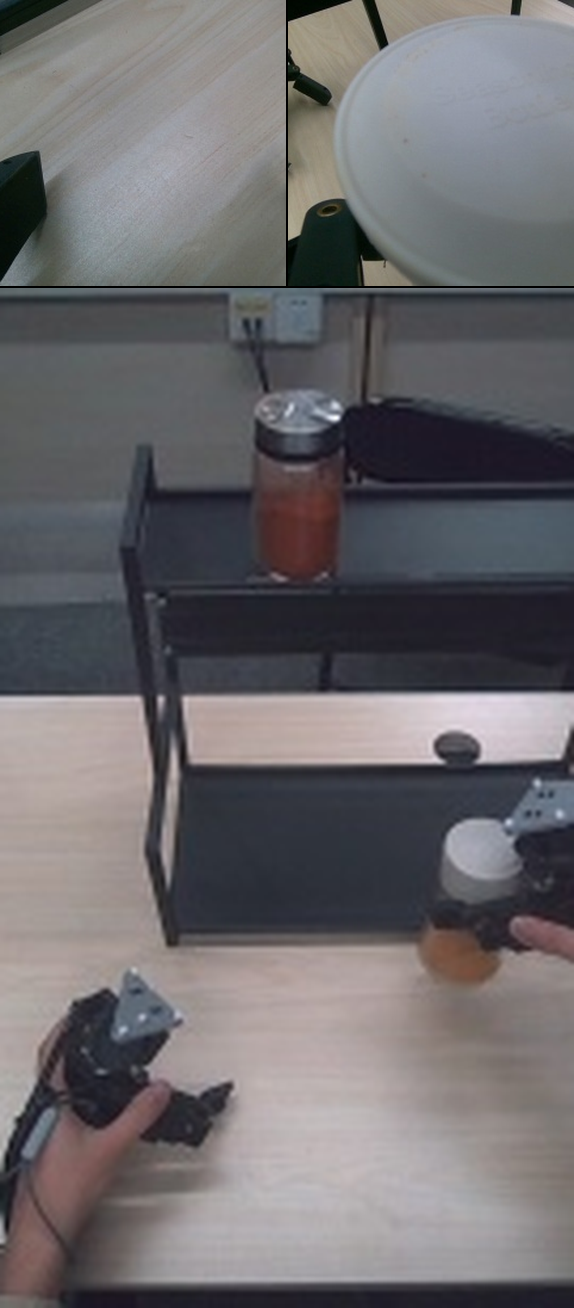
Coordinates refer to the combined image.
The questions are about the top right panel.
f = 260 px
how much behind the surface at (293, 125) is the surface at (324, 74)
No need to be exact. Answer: 0.06 m
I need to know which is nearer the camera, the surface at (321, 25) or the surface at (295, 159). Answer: the surface at (295, 159)
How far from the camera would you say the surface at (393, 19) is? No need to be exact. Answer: 0.42 m
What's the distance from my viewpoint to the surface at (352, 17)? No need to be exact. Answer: 0.45 m
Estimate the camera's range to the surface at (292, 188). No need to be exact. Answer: 0.26 m
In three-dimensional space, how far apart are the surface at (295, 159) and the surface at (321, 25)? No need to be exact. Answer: 0.27 m
